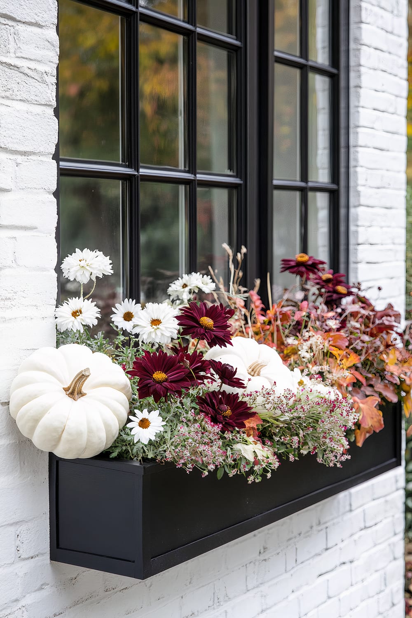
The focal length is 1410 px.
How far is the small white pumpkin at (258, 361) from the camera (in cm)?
207.2
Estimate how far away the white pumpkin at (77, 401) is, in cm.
188.2
